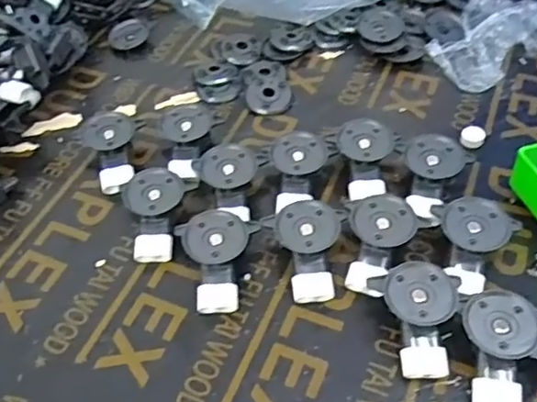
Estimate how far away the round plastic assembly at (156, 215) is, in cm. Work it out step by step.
Endpoints: (154, 167), (154, 263)
True size ≈ 7.0 cm
Apparent size = 263 - 167 = 96 px
Focal length ≈ 570 px
Depth = focal length · true size / apparent size = 570 · 7.0 / 96 = 41.6 cm
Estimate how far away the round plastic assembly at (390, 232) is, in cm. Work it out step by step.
Endpoints: (409, 205), (345, 286)
True size ≈ 7.0 cm
Apparent size = √((409 - 345)² + (286 - 205)²) = 103 px
Depth = focal length · true size / apparent size = 570 · 7.0 / 103 = 38.7 cm
